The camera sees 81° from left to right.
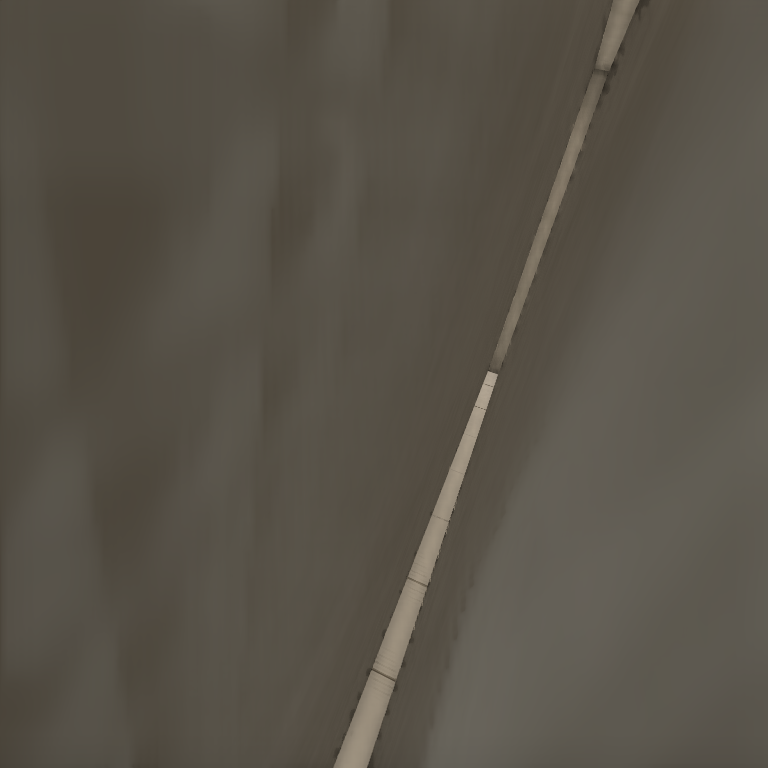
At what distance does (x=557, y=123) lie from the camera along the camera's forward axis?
103.1 cm

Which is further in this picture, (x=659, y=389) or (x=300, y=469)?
(x=300, y=469)

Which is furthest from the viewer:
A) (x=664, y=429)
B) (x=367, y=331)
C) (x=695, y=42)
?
(x=695, y=42)

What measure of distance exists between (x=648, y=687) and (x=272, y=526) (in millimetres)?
116

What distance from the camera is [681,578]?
3.37 inches

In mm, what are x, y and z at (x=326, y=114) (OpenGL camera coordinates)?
(-13, 61, -101)

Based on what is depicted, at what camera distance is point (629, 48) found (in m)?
1.143

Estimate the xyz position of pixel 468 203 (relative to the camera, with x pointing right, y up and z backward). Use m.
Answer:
(0.058, 0.124, -0.306)

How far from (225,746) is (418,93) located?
273 millimetres

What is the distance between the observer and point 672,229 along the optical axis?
0.176 m

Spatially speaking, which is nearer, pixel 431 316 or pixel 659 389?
pixel 659 389

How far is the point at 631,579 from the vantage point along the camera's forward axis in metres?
0.106

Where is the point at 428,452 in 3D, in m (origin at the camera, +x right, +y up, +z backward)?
(0.072, -0.111, -0.723)

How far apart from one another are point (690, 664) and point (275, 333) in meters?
0.106

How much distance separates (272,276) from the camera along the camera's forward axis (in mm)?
103

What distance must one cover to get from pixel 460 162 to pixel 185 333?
210mm

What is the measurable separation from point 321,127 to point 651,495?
0.118 meters

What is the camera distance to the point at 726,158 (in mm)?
144

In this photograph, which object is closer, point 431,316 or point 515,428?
point 431,316

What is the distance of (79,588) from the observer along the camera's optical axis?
0.078 metres

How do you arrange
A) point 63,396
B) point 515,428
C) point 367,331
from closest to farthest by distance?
point 63,396 → point 367,331 → point 515,428

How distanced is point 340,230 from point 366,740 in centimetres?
183.3

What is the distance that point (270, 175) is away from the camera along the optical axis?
89 millimetres
